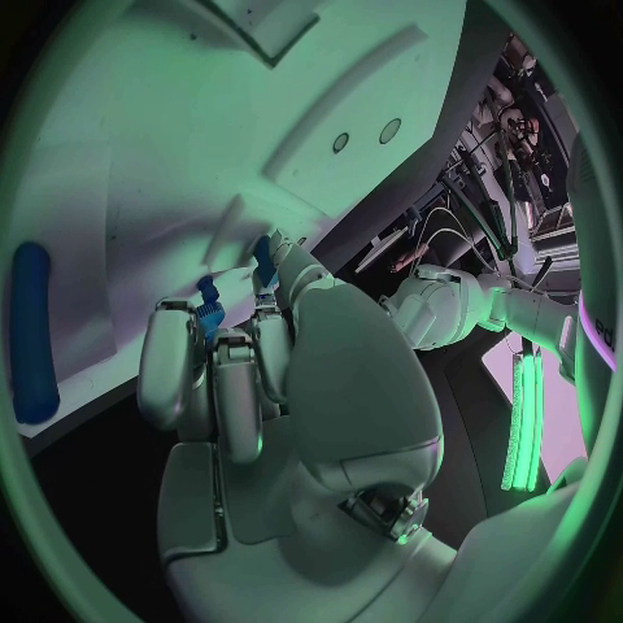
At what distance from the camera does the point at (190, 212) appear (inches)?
2.8

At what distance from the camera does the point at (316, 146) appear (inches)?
3.2

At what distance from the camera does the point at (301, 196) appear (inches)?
4.6

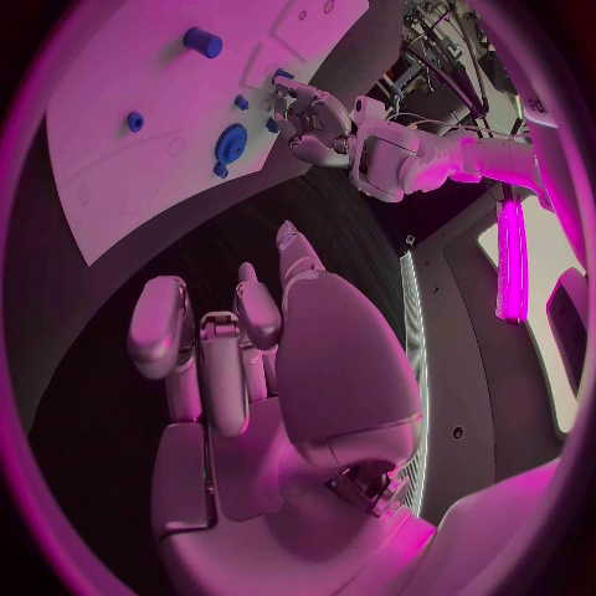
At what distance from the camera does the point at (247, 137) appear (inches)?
9.7

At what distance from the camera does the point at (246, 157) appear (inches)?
11.6

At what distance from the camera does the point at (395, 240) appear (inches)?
97.3

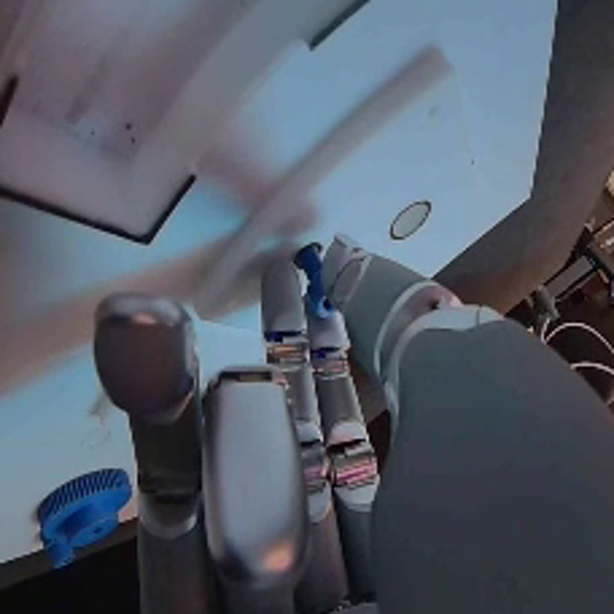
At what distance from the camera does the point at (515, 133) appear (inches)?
6.1

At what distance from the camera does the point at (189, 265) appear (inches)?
4.9

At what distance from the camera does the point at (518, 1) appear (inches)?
3.6

